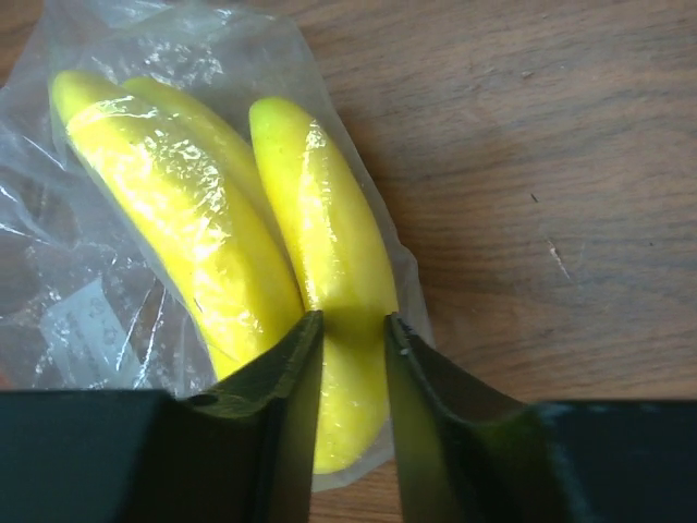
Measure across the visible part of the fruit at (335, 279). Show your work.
Real size ≈ 12.6 cm
Opposite edges: (303, 110), (368, 446)
Size in pixels = √((368 − 303)² + (446 − 110)²) = 342 px
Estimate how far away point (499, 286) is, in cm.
18.4
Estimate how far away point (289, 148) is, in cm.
14.3
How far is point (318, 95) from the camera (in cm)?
18.2
